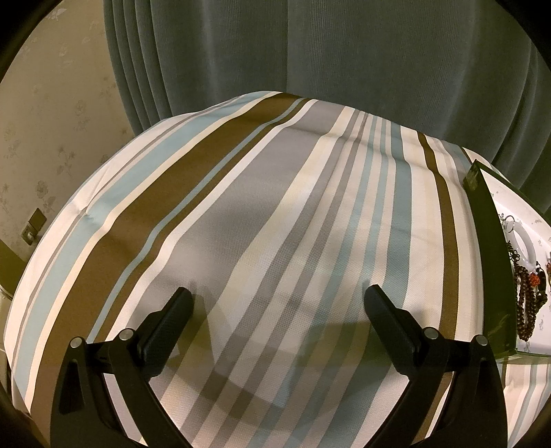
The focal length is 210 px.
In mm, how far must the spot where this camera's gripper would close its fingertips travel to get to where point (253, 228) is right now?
39

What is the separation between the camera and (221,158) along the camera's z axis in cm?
18.8

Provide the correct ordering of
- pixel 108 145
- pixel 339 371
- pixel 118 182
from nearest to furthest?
pixel 339 371, pixel 118 182, pixel 108 145

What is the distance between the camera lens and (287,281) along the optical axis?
0.387 ft

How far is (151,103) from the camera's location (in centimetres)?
55.4

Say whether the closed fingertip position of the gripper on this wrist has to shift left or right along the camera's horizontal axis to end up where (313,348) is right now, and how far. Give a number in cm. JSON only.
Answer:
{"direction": "right", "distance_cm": 1.8}

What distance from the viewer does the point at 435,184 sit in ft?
0.571

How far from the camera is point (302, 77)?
478mm

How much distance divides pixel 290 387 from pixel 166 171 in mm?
202

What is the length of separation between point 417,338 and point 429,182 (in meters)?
0.178

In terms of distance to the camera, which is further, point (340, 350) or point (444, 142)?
point (444, 142)

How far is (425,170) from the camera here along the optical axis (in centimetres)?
18.9

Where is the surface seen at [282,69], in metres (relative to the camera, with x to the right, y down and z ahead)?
(0.010, -0.453, 0.477)

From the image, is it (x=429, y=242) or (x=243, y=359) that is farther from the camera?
(x=429, y=242)

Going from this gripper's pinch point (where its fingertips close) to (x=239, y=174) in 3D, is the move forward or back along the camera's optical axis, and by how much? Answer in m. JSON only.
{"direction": "forward", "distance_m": 0.043}

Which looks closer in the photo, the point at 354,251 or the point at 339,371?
the point at 339,371

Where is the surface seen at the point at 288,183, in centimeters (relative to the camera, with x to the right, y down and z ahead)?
(0.8, -3.6, 16.6)

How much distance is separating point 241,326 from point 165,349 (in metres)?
0.044

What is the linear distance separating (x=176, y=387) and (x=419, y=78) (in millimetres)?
655

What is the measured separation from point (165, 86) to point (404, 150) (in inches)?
27.65

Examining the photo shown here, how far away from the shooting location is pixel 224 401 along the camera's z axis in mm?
78

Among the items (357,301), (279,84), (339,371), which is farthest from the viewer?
(279,84)

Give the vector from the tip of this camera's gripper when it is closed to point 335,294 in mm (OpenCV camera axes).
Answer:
(33, 3, -17)

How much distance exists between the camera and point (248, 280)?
4.68 inches

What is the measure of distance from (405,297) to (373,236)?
0.156ft

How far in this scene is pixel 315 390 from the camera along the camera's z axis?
82 millimetres

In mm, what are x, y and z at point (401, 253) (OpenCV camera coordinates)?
(85, 18, 128)
